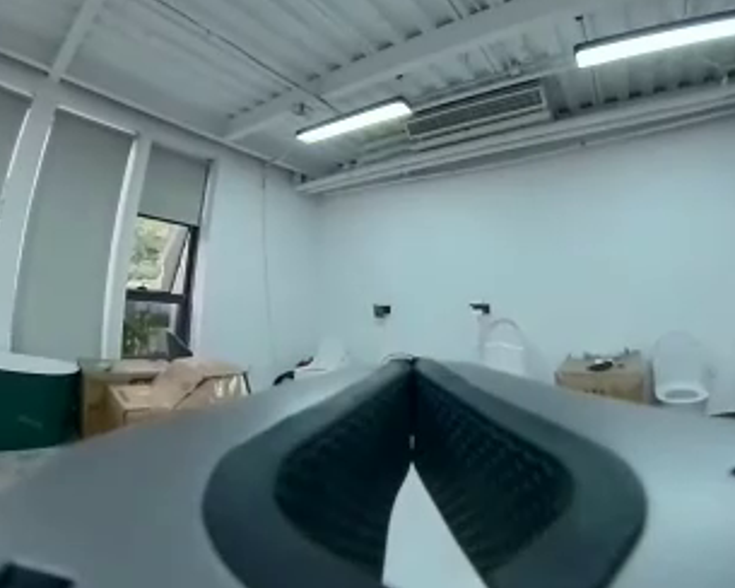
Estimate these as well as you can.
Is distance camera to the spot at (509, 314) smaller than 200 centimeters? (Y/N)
N.
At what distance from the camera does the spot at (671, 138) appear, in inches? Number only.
91.3
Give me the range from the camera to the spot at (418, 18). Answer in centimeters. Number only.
180.1
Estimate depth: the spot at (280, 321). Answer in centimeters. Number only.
431.2
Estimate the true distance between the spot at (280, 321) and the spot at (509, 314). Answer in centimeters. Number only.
250.9
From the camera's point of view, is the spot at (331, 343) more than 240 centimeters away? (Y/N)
Y.
